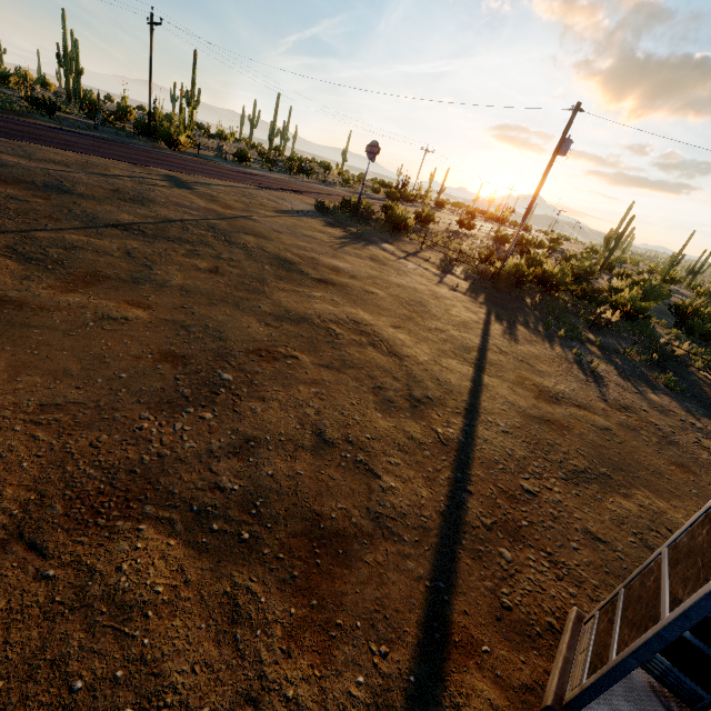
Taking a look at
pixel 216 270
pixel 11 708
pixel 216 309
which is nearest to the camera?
pixel 11 708

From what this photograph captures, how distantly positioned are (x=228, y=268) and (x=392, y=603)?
880 cm

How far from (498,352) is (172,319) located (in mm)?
8223

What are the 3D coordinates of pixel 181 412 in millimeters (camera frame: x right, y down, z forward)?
(-2327, 766, 4758)

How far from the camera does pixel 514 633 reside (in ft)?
11.3

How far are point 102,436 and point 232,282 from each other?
563 cm

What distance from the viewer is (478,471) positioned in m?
5.37

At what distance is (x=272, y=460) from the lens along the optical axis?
443cm

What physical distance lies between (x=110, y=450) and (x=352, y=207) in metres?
24.1

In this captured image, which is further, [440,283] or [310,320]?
[440,283]

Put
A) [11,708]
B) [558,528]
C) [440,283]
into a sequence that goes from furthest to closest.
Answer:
[440,283]
[558,528]
[11,708]

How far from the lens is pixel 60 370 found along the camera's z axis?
15.8ft

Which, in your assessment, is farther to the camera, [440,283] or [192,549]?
[440,283]

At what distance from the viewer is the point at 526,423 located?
7.06 metres

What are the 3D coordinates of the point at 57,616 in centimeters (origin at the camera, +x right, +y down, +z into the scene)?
(-219, 191, 261)

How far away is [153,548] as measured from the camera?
3189 millimetres

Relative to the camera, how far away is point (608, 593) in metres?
4.15

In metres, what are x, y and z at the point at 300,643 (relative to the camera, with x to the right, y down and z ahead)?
(-0.45, 2.34, 2.89)

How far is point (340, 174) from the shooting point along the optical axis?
2628 inches

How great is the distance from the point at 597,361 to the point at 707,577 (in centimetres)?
1069

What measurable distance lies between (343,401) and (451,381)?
2843 millimetres

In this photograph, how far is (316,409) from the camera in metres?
5.54
